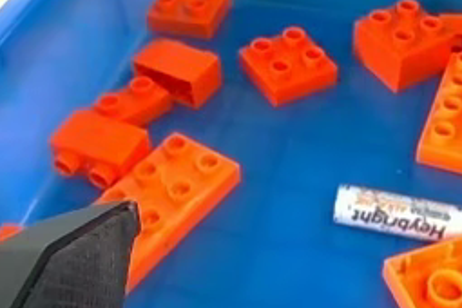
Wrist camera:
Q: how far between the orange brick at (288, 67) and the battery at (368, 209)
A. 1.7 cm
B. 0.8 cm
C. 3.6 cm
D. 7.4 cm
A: D. 7.4 cm
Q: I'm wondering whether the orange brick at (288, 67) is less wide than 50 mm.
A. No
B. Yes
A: B. Yes
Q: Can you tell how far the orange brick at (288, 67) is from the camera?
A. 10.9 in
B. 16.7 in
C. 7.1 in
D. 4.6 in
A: A. 10.9 in
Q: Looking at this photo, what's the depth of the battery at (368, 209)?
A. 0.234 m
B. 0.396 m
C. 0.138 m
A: A. 0.234 m
